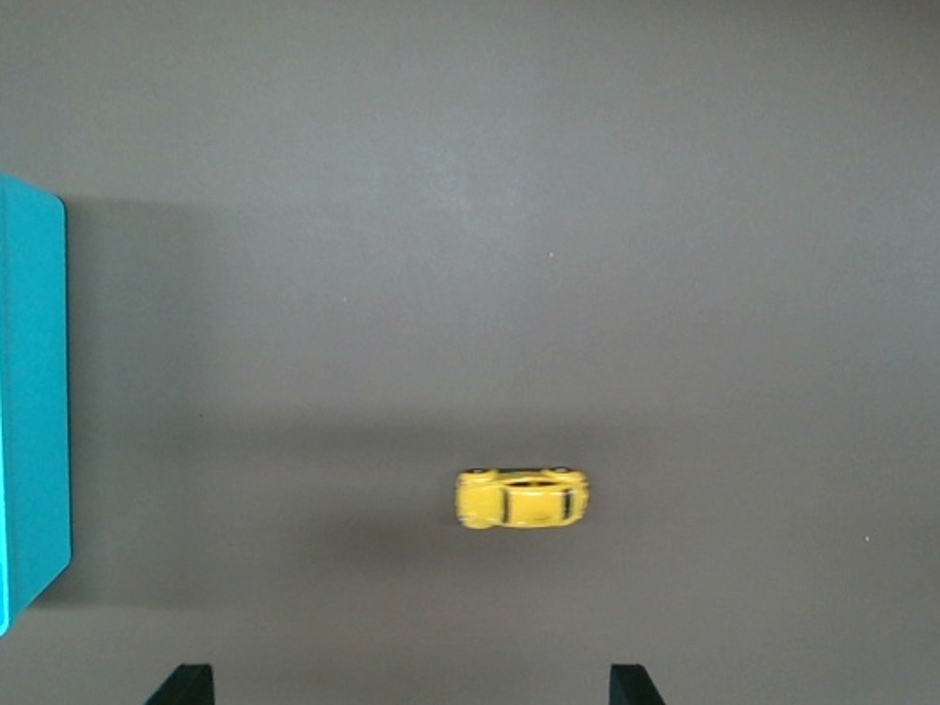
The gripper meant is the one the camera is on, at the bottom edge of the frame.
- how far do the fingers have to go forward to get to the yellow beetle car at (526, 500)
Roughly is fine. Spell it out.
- Thirty-five centimetres.
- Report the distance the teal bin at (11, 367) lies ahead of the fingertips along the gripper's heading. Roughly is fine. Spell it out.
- Twenty-eight centimetres.
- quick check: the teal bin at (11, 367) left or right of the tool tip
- Left.
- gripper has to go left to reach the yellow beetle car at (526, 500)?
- No.
